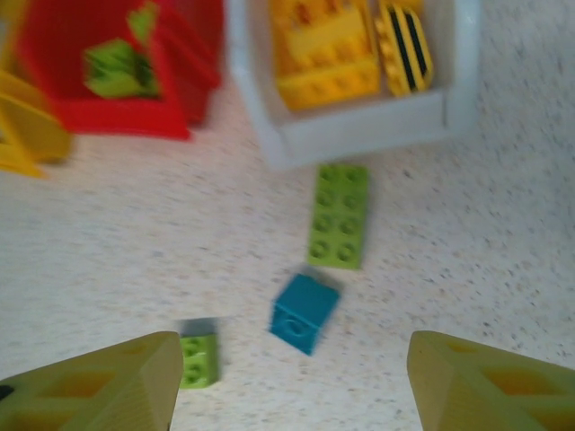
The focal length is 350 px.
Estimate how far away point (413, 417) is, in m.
0.200
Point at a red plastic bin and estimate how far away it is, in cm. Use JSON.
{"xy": [60, 27], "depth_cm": 25.9}
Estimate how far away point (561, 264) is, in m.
0.193
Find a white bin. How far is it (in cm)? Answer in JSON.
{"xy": [360, 126], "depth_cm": 19.8}
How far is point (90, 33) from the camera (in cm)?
28.1
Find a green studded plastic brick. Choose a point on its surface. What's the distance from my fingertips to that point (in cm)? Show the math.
Where the fingertips would meet: pixel (294, 349), depth ≈ 9.3 cm
Green studded plastic brick: pixel (340, 206), depth ≈ 21.5 cm
Forward = object depth - fingertip depth = 21.5 - 9.3 = 12.2 cm
Right of the fingertips ≈ 3.0 cm
Down from the fingertips ≈ -4.3 cm
Straight-line distance = sqrt(forward^2 + right^2 + down^2) = sqrt(12.2^2 + 3.0^2 + (-4.3)^2) = 13.3 cm
